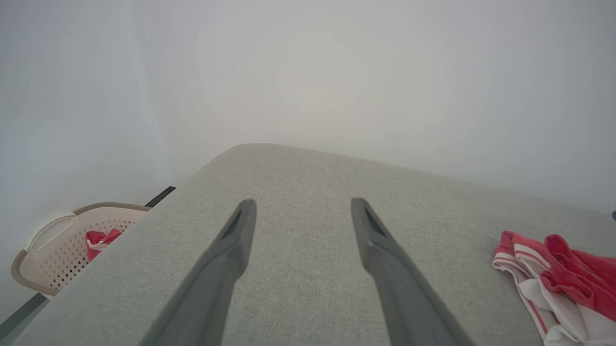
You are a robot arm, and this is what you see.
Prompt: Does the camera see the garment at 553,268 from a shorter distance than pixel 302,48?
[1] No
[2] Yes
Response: 2

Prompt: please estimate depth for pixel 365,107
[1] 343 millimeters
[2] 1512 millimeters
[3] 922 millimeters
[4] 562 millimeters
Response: 4

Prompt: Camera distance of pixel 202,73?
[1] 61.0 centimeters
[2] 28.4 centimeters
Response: 1

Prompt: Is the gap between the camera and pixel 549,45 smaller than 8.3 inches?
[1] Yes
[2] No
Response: 2

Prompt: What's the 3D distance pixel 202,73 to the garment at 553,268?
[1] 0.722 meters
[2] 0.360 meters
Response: 1

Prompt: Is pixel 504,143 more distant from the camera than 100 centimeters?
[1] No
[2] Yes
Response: 1

